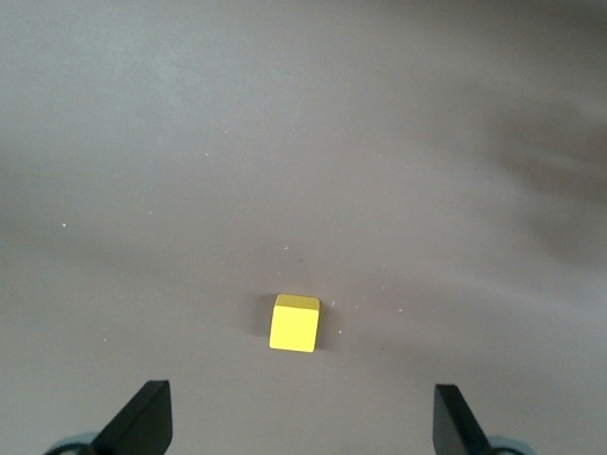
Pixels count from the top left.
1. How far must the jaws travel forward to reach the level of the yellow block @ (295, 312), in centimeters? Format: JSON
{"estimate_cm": 32.5}
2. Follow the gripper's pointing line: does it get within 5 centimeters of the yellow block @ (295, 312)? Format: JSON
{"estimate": false}
